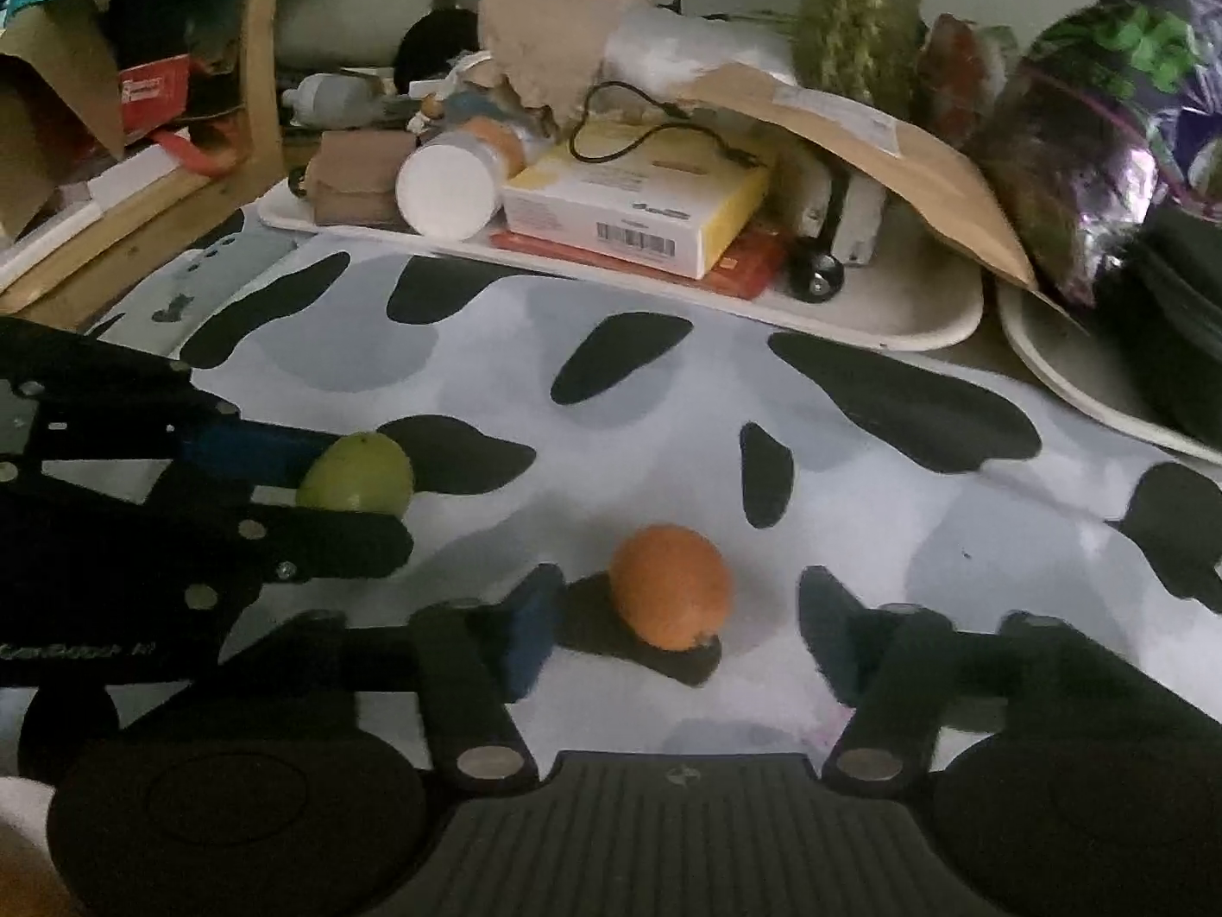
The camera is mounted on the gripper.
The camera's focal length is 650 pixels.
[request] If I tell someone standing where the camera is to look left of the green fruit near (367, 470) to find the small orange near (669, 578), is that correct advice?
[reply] No.
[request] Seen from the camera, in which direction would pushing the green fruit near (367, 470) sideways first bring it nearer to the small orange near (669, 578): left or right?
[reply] Right.
